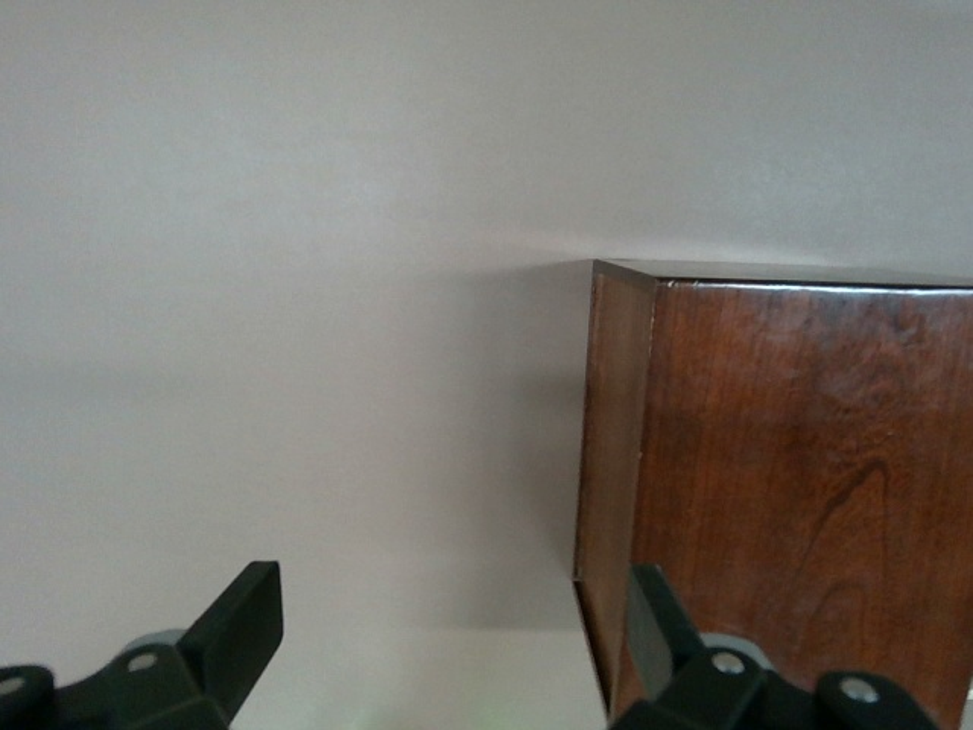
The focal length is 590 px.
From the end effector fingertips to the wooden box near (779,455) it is 0.291 m.
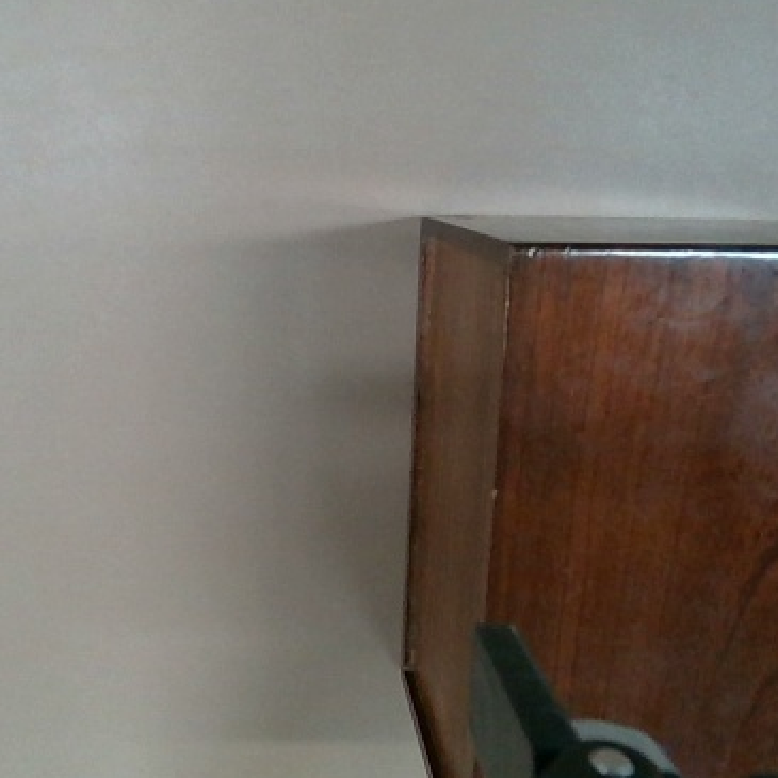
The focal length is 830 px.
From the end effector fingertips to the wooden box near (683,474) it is 0.286 m.
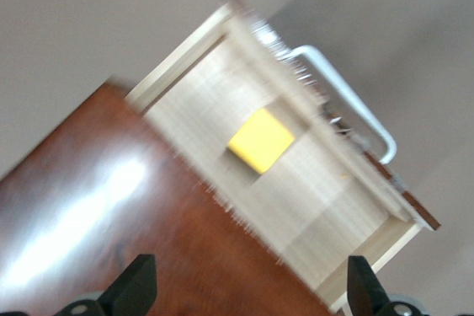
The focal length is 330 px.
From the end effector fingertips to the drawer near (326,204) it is 0.271 m.
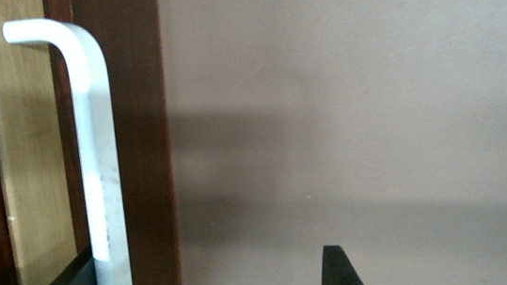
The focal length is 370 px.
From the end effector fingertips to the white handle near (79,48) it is 0.108 m.
